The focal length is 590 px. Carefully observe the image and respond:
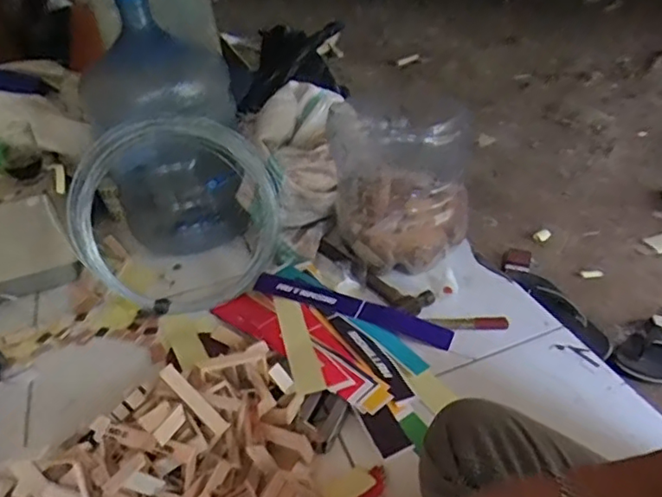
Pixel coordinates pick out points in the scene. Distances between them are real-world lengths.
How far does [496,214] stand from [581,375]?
2.165ft

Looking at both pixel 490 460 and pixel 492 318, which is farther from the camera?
pixel 492 318

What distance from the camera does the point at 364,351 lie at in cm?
86.6

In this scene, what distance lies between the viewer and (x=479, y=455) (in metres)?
0.557

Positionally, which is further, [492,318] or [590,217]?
[590,217]

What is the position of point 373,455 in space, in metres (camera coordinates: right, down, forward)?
(0.055, 0.265, 0.752)

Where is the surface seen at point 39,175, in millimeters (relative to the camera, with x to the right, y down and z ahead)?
(-497, -125, 1043)

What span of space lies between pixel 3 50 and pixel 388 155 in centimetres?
107.5

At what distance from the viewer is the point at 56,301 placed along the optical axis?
107.6cm

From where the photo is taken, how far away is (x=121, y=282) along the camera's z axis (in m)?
1.023

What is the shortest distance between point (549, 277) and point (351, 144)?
1.860ft

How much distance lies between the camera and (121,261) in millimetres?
1152

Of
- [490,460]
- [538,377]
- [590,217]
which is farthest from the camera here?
[590,217]

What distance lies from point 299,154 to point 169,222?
0.906 ft

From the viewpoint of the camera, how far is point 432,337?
91.0 centimetres

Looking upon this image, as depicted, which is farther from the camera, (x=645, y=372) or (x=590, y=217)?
(x=590, y=217)

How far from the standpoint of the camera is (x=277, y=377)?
2.576 ft

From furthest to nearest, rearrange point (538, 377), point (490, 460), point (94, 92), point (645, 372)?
point (94, 92) > point (645, 372) > point (538, 377) > point (490, 460)

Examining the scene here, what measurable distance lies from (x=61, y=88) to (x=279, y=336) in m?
0.788

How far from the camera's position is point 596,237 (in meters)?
1.303

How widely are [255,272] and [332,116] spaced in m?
0.303

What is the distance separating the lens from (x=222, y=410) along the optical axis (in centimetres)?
72.3

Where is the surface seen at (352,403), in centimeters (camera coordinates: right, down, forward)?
(3.0, 20.9, 79.3)
